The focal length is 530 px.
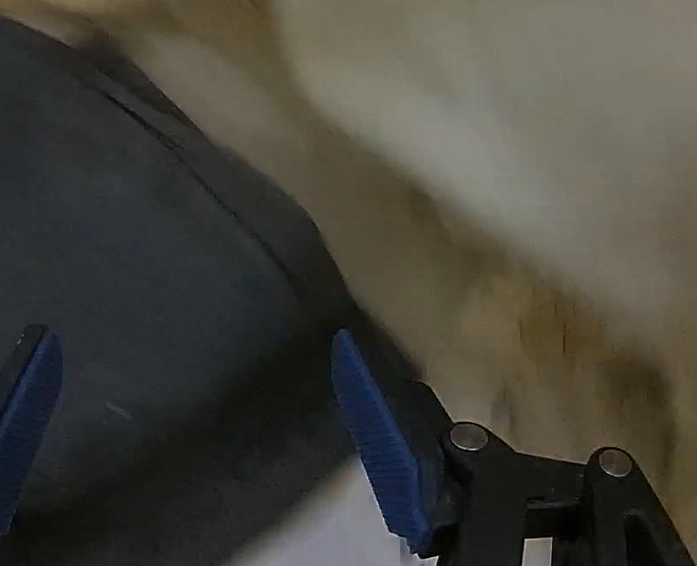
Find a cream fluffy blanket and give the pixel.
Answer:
[518, 14]

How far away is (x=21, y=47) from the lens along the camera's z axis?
0.659ft

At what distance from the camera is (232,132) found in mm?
207

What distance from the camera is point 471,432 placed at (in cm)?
8.8

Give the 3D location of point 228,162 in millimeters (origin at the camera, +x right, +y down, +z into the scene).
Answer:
(-47, -48, 203)

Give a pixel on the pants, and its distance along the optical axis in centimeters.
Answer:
[11, 248], 17.3 centimeters

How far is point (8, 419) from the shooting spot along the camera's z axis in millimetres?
72

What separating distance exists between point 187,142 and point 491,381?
15.3 cm

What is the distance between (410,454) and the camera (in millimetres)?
84

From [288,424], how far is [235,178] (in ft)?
0.315

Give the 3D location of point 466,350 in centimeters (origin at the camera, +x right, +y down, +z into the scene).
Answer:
(4.5, 2.6, 19.8)

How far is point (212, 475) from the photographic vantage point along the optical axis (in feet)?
0.543

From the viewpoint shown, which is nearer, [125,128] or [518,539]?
[518,539]

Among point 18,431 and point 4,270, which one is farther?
point 4,270

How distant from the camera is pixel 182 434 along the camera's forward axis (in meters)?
0.168

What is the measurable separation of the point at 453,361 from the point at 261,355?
0.071 metres

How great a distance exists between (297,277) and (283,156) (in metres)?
0.051

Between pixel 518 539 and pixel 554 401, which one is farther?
pixel 554 401

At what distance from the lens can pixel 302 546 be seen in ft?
0.538
